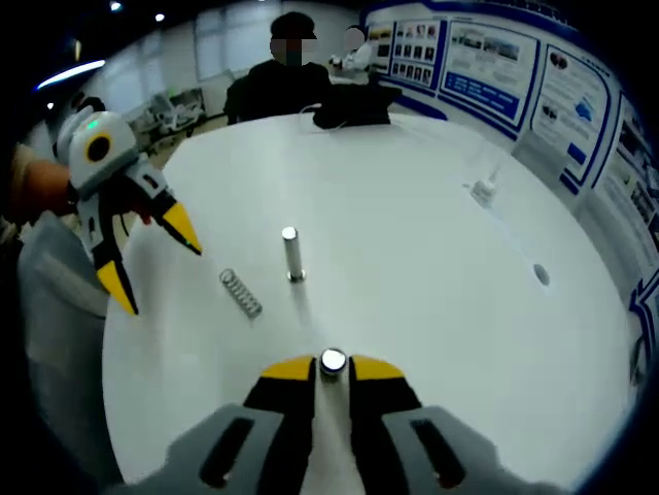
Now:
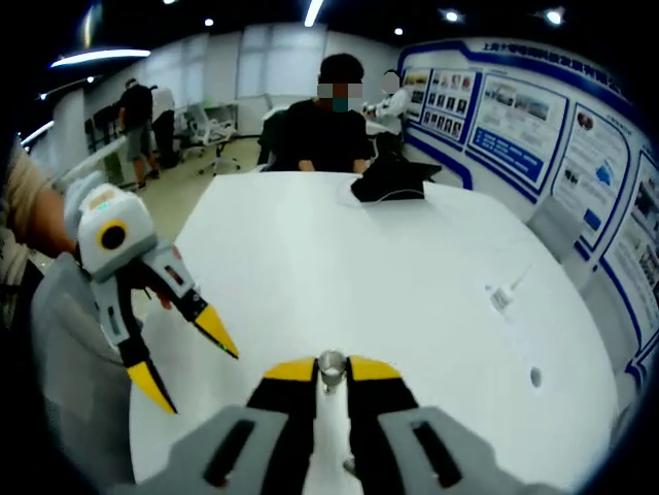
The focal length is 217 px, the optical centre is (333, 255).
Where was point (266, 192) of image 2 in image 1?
[232, 138]
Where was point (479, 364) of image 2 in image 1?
[471, 251]
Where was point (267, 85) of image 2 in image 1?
[228, 62]
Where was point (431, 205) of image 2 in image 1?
[398, 128]
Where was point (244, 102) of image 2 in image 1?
[208, 83]
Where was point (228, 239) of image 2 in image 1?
[196, 177]
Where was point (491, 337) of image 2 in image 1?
[479, 228]
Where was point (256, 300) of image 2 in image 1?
[222, 213]
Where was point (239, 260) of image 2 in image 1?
[206, 188]
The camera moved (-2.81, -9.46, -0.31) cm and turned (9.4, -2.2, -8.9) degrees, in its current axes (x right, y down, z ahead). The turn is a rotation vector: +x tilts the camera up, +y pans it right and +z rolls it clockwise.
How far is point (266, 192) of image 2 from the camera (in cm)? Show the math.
In image 1: (232, 138)
Lens distortion: too large to triangulate
Estimated depth ~ 49.9 cm
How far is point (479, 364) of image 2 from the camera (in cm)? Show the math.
In image 1: (471, 251)
Lens distortion: too large to triangulate
Estimated depth ~ 22.8 cm
